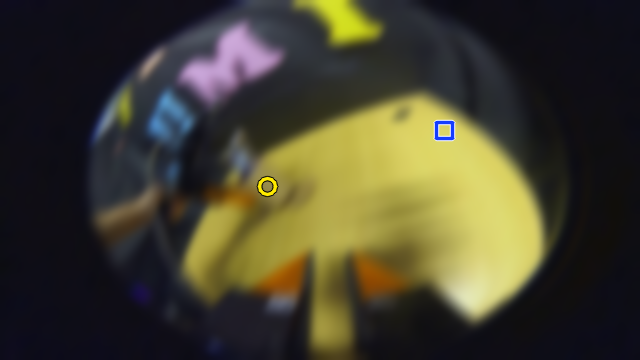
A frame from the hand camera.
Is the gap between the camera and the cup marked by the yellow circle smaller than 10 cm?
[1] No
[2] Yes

1

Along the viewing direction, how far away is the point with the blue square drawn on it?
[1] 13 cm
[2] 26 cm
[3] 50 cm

2

